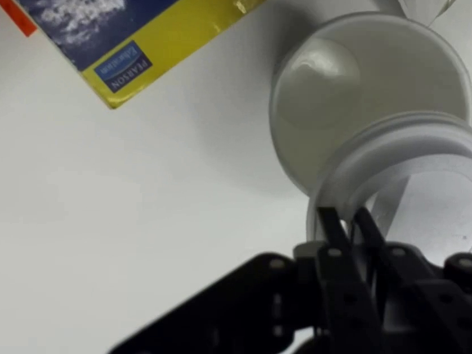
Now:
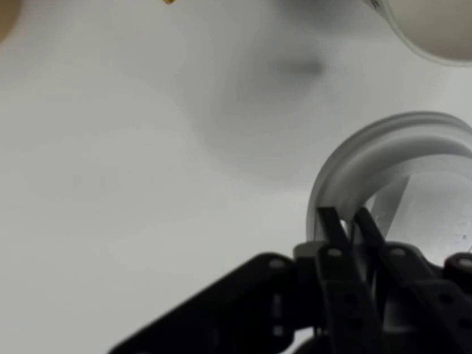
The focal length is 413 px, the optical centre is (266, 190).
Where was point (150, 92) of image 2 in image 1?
[79, 169]
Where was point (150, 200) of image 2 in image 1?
[58, 269]
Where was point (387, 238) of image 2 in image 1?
moved
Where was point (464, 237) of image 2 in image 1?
moved
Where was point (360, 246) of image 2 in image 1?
on the gripper
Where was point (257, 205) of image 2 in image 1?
[169, 287]
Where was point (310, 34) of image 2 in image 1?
[242, 144]
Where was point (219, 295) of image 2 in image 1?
on the gripper
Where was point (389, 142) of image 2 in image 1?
moved
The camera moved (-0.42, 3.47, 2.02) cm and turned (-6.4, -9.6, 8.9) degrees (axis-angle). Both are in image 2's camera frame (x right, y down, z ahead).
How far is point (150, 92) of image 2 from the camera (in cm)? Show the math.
Match in image 1: (79, 169)
Lens distortion: small
With the camera's turn undone = (79, 169) rotated by (6.4, 9.6, -8.9) degrees = (151, 148)
Parallax in y = 148 − 92 = 56 px
Pixels from centre = 148 − 190 = -42 px
Depth = (focal length × move down − pixels from centre × move ahead) / parallax = (413 × 3.47 − (-42) × 2.02) / 56 = (1433.11 − (-84.84)) / 56 = 1517.95 / 56 = 27.1 cm
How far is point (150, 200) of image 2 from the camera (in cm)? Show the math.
Match in image 1: (58, 269)
Lens distortion: small
With the camera's turn undone = (58, 269) rotated by (6.4, 9.6, -8.9) degrees = (151, 242)
Parallax in y = 242 − 200 = 42 px
Pixels from centre = 242 − 190 = 52 px
Depth = (focal length × move down − pixels from centre × move ahead) / parallax = (413 × 3.47 − 52 × 2.02) / 42 = (1433.11 − 105.04) / 42 = 1328.07 / 42 = 31.6 cm
